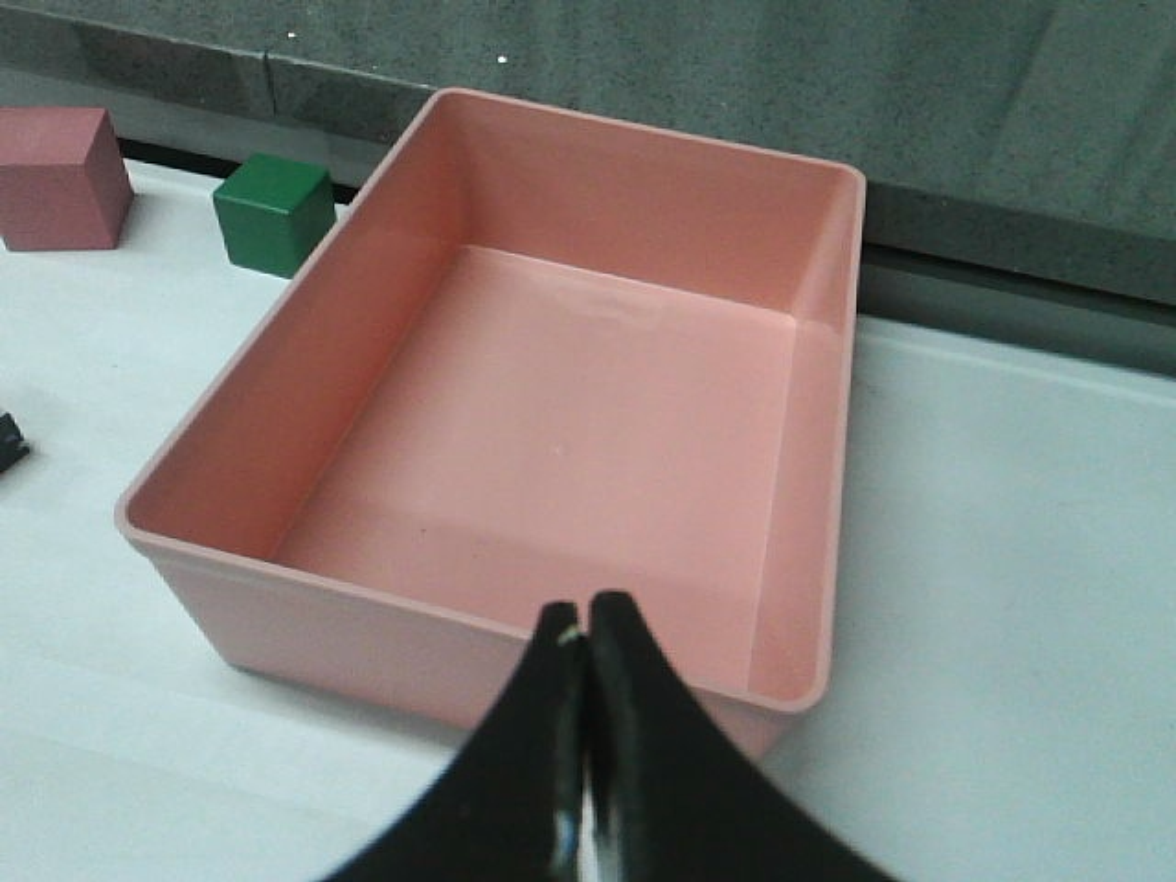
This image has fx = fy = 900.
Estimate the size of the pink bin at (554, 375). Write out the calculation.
Physical span ≈ 23.9 cm
Edges: (231, 362), (840, 482)
Span in pixels = √((840 − 231)² + (482 − 362)²) = 621 px
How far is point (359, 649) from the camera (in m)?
0.317
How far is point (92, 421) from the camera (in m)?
0.444
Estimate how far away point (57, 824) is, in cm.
31.8
